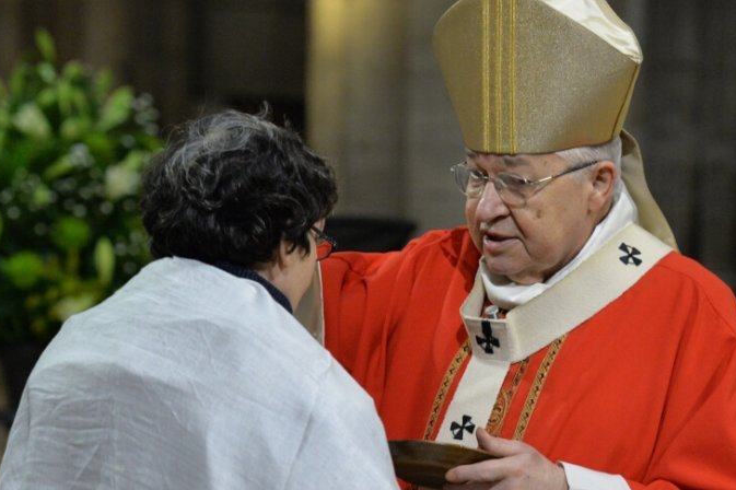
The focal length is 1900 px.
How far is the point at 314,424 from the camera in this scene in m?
2.17

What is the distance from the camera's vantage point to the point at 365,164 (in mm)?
11241

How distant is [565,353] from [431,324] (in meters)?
0.28

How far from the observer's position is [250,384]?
7.15ft

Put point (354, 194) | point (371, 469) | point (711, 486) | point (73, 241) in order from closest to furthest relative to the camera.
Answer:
1. point (371, 469)
2. point (711, 486)
3. point (73, 241)
4. point (354, 194)

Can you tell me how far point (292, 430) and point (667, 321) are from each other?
93 centimetres

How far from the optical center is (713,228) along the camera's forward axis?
1414 centimetres

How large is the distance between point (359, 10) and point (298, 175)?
8.88m

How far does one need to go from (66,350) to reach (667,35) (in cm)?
1229

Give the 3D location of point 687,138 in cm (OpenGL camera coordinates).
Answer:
(237, 79, -1408)

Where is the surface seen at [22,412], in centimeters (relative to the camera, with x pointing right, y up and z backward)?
(-41, -20, -226)

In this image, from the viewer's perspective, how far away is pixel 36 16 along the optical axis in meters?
12.2

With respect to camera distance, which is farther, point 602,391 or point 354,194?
point 354,194

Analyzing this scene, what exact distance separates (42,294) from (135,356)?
3106 millimetres

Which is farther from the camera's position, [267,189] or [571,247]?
[571,247]

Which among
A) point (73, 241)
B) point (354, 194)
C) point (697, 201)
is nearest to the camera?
point (73, 241)

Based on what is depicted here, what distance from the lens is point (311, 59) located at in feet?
37.9

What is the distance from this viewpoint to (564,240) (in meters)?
2.93

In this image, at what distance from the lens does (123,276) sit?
5.37m

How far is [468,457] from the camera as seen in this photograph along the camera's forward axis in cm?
257

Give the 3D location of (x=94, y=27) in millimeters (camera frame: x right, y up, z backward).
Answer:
(-1755, 1393, -12230)

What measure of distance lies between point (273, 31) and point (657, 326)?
10.8 meters

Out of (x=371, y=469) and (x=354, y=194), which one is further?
(x=354, y=194)
